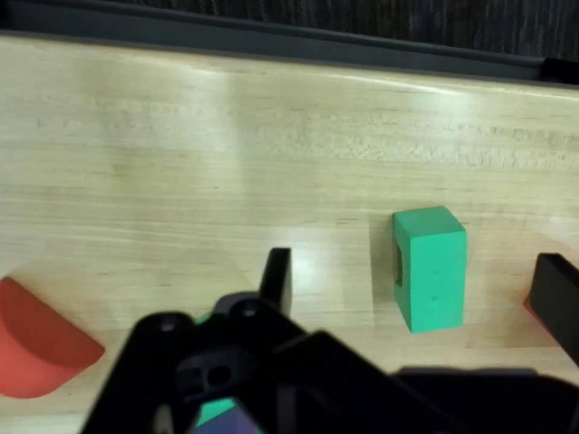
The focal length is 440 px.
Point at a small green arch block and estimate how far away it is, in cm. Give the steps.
Pixel: (436, 280)
Opposite edges: (428, 207), (434, 329)
Apparent size = sqrt((434 - 428)^2 + (329 - 207)^2) = 122 px
Actual size ≈ 8.2 cm
Depth = focal length * actual size / apparent size = 440 * 8.2 / 122 = 29.6 cm
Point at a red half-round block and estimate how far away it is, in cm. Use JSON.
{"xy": [23, 343], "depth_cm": 25.9}
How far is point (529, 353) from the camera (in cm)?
38.2
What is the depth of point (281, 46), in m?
1.17
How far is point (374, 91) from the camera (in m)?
0.26
